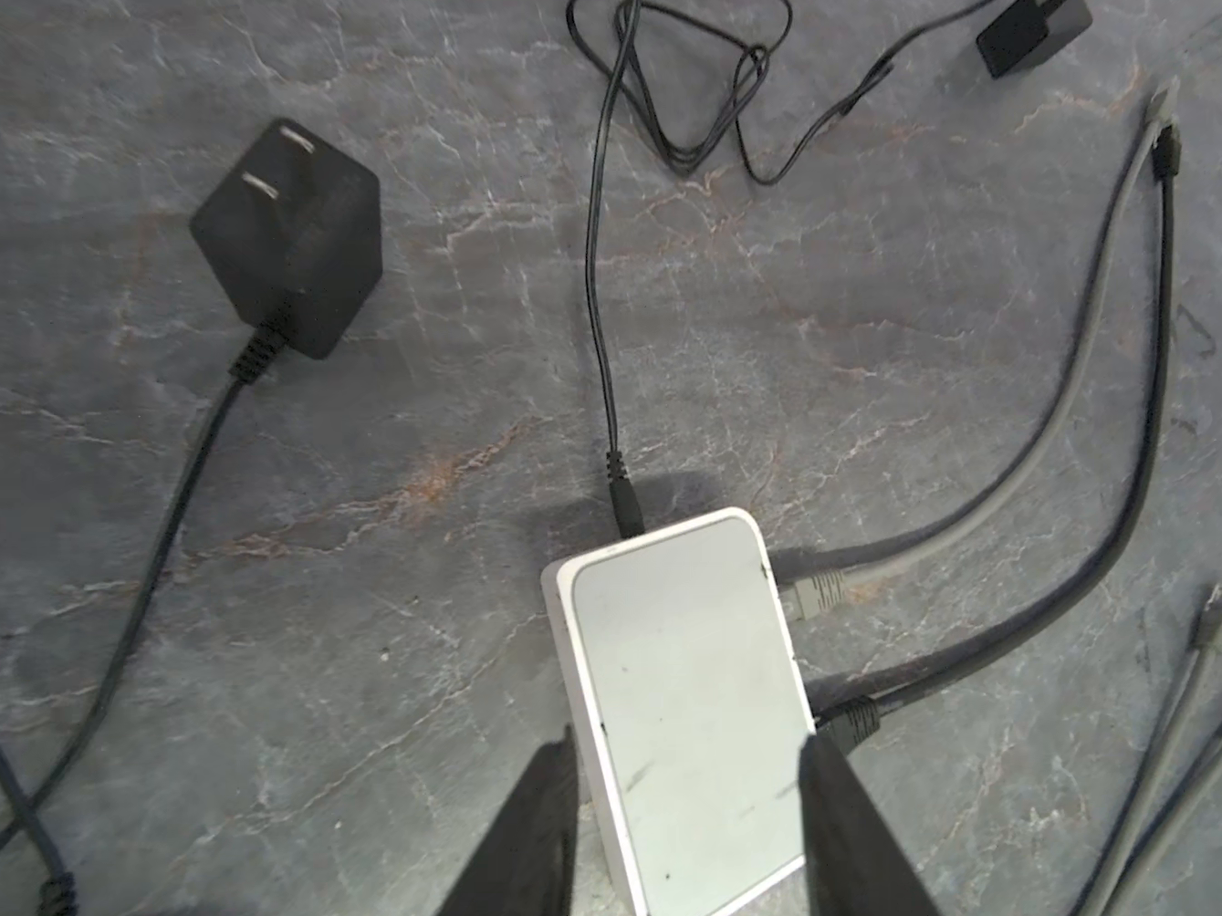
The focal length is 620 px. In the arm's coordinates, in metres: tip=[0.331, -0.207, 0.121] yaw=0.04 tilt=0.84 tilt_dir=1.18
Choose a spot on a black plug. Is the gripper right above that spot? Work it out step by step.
Black plug: pixel (853, 716)
Where the gripper would land: (521, 702)
Gap right in the picture ≈ 0.116 m
Gap up in the picture ≈ -0.010 m
Picture right, in the arm's axes = (cos(yaw), sin(yaw)) = (cos(0.04), sin(0.04)) = (0.999, 0.040)
Picture up, in the arm's axes = (-sin(yaw), cos(yaw)) = (-0.040, 0.999)
Move = gap right * picture right + gap up * picture up = 0.116 * (0.999, 0.040) + (-0.010) * (-0.040, 0.999) = (0.116, -0.005) m
Target = tip + move = (0.331, -0.207) + (0.116, -0.005) = (0.447, -0.212) m
Distance to move = sqrt(0.116^2 + (-0.005)^2) = 0.116 m
Lined up (within 0.02 m)? 0.116 >= 0.02, so no
